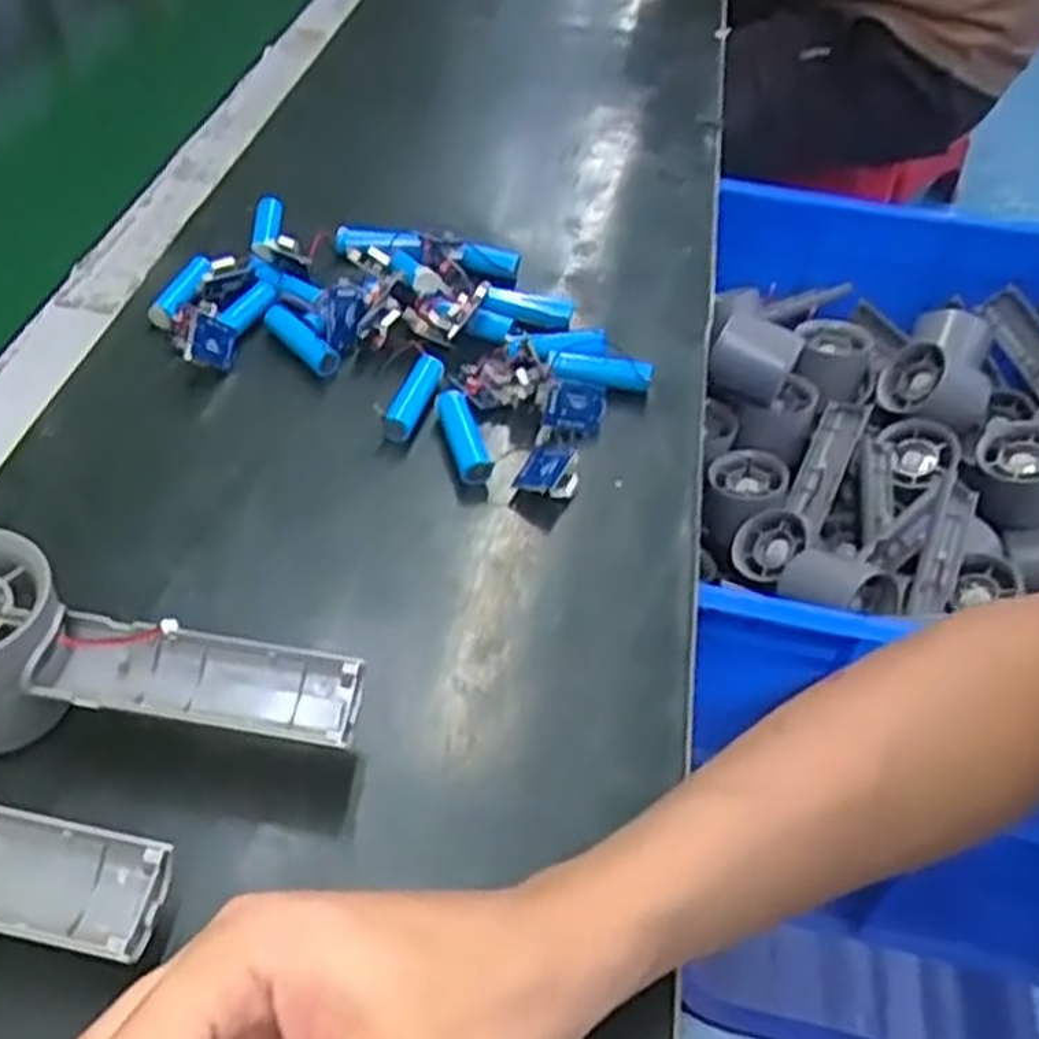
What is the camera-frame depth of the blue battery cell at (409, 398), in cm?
46.9
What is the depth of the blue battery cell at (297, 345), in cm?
49.9
